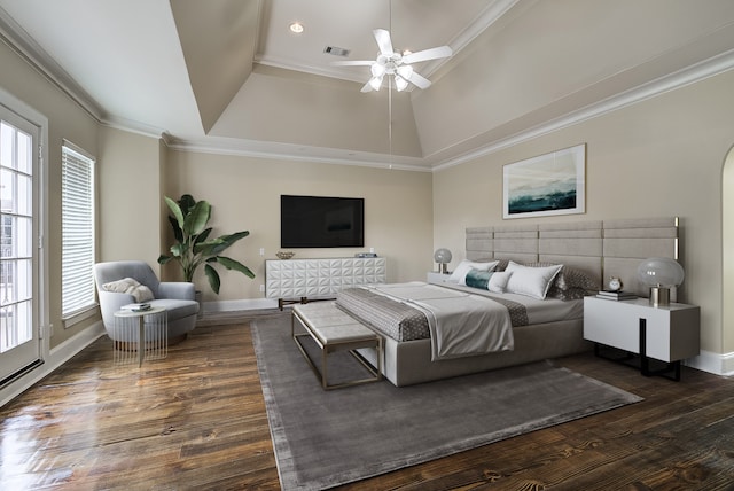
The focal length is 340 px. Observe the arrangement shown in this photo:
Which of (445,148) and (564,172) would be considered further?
(445,148)

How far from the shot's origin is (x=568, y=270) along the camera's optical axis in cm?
391

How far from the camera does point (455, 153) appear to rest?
6008 millimetres

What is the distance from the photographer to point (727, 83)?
2920mm

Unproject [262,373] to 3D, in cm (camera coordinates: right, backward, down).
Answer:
(-95, -313, 116)

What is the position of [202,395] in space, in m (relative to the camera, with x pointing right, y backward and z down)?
(-1.29, -2.70, 1.17)

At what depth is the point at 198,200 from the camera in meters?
5.56

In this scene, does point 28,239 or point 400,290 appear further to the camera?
point 400,290

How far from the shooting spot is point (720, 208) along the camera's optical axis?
9.82 ft

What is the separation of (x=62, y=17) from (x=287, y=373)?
10.3 ft

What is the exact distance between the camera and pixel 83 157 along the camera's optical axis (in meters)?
3.96

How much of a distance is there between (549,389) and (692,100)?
2.93 meters

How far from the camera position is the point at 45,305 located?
10.1 ft

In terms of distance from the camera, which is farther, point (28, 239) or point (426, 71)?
point (426, 71)

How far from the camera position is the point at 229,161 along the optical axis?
5758 millimetres

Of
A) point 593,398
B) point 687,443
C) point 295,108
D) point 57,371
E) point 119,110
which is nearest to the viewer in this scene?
point 687,443

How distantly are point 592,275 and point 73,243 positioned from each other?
578 centimetres

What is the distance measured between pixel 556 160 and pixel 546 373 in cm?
273

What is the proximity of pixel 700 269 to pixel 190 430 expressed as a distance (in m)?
4.38

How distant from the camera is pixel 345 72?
472cm

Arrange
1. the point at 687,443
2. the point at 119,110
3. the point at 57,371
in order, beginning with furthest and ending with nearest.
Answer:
the point at 119,110 → the point at 57,371 → the point at 687,443

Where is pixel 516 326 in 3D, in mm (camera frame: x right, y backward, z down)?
(1418, -3266, 766)

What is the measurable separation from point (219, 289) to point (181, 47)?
3.74 m
